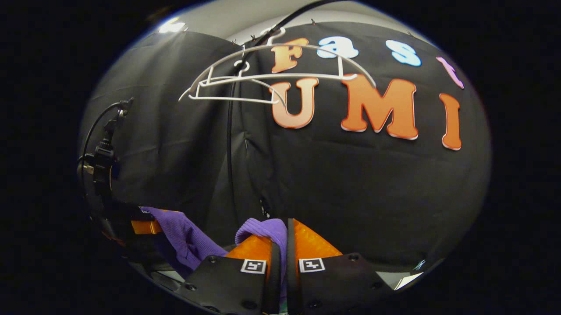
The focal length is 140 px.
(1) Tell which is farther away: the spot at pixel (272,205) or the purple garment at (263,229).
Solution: the spot at pixel (272,205)
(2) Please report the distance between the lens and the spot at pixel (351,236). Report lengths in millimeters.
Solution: 663 mm
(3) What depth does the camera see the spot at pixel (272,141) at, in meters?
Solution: 0.907 m
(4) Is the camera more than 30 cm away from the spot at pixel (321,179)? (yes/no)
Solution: yes
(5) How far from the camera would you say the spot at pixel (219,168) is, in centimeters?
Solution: 87.6 cm
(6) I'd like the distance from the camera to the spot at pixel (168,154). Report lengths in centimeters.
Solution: 61.3 cm
